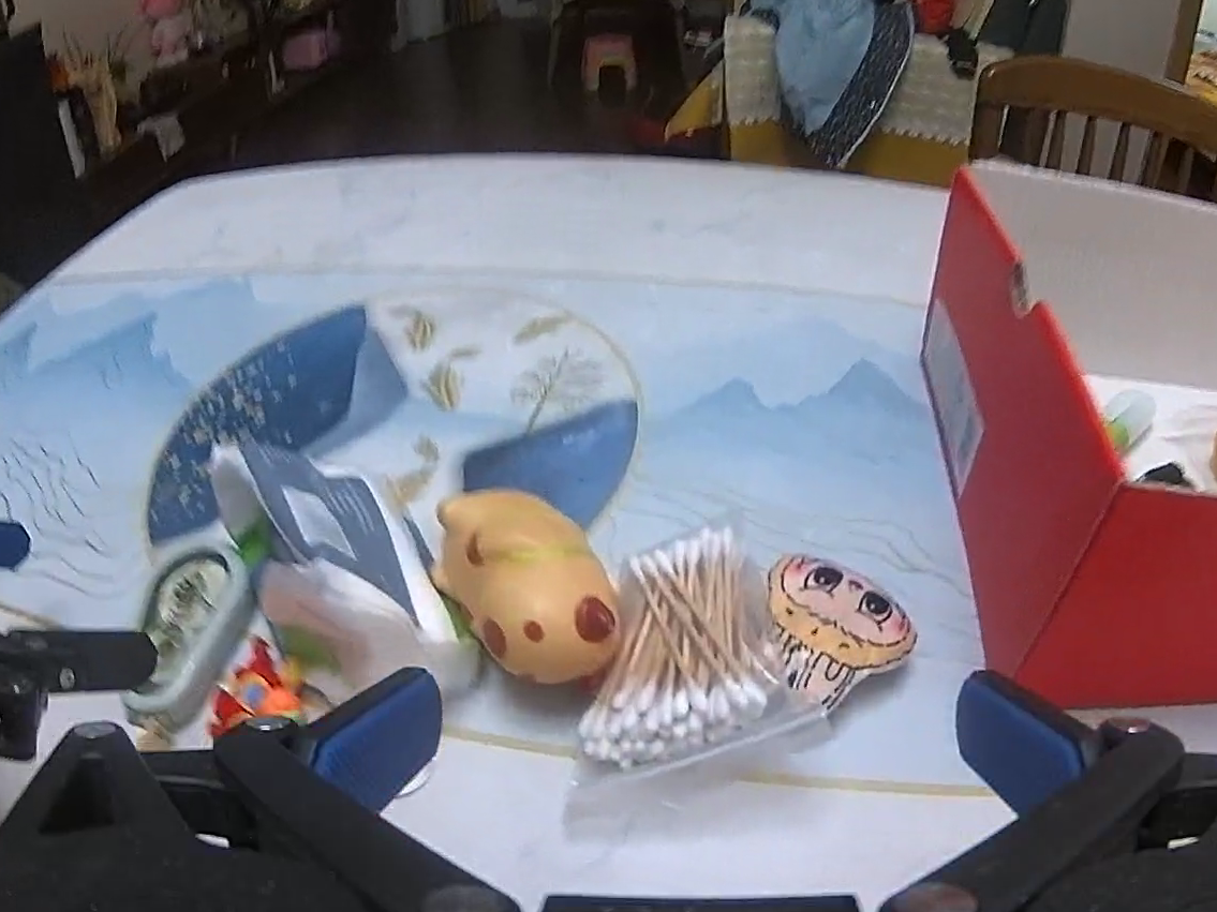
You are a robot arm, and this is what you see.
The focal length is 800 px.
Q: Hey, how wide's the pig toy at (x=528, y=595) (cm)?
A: 4.8
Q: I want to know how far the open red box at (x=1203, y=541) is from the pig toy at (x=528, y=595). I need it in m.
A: 0.194
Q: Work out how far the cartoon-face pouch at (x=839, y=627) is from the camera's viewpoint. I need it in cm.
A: 24.6
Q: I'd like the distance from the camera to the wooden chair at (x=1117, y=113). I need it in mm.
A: 922
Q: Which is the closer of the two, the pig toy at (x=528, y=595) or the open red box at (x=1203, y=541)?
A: open red box
